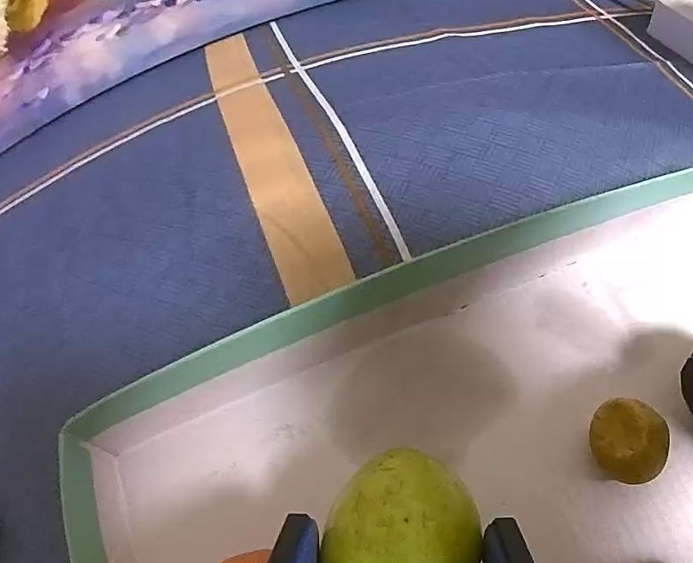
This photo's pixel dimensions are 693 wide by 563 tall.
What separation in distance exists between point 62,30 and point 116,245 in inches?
6.64

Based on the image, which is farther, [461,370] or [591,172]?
[591,172]

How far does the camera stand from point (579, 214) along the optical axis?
16.7cm

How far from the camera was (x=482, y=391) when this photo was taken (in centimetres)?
16.2

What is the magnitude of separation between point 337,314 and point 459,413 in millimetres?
49

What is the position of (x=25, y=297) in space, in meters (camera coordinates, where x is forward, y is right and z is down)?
(0.216, -0.149, 0.001)

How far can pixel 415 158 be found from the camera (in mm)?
217

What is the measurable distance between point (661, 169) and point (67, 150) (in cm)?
30.7

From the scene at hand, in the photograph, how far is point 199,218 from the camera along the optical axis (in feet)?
0.712

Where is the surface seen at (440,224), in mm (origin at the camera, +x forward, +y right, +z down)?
(197, 35, -22)

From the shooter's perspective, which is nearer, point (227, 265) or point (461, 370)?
point (461, 370)

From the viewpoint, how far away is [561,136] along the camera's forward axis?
0.218m

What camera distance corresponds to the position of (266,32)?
307 millimetres

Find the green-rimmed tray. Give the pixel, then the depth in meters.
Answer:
(212, 360), 0.156 meters

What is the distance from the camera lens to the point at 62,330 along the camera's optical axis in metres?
0.201

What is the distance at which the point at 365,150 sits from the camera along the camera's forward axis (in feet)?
0.732

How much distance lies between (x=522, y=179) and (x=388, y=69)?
9.9cm

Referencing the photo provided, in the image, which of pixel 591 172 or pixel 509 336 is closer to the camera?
pixel 509 336

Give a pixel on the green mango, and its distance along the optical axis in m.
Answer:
(399, 559), 0.093 m
